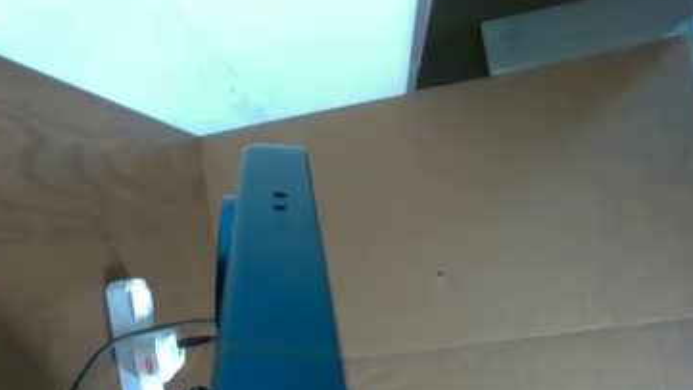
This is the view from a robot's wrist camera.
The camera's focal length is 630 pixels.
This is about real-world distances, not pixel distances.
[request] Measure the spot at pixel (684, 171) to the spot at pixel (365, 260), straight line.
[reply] about 46.9 cm
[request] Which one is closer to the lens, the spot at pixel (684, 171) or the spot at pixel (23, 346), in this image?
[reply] the spot at pixel (23, 346)
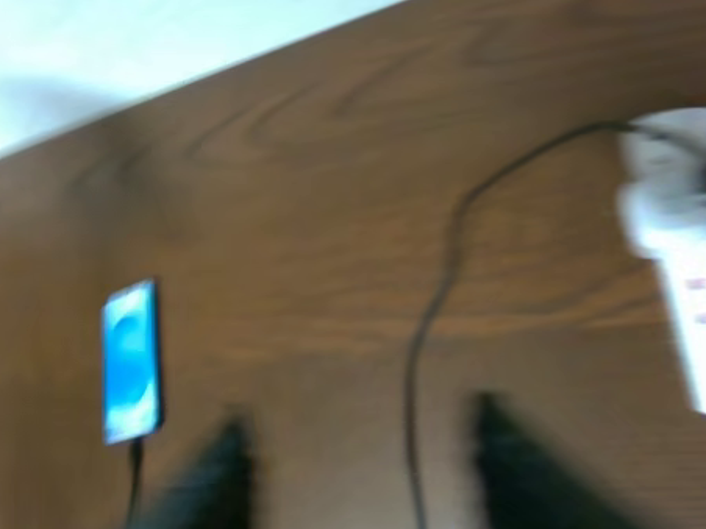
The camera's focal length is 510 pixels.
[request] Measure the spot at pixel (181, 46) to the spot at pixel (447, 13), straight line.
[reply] about 29.6 cm
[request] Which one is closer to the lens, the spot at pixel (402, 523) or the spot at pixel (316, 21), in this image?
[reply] the spot at pixel (402, 523)
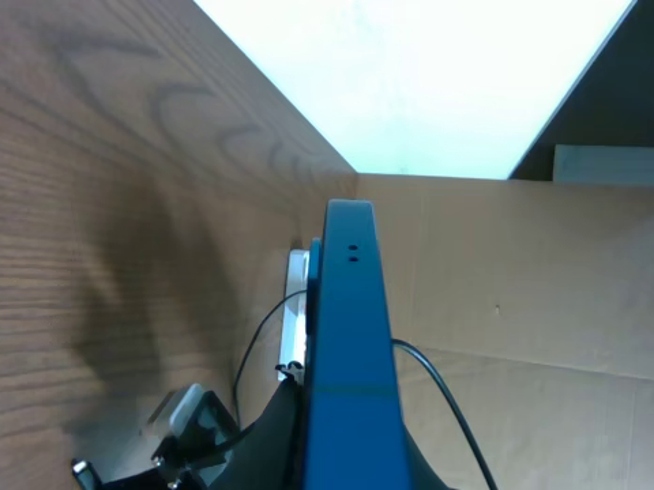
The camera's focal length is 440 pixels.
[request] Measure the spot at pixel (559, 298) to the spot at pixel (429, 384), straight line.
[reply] about 34.3 cm
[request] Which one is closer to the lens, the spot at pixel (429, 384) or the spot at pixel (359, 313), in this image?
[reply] the spot at pixel (359, 313)
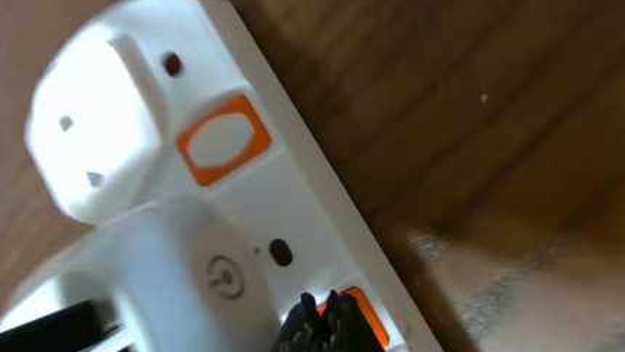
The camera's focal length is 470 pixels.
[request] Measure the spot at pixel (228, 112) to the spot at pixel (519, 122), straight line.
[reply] about 6.9 cm
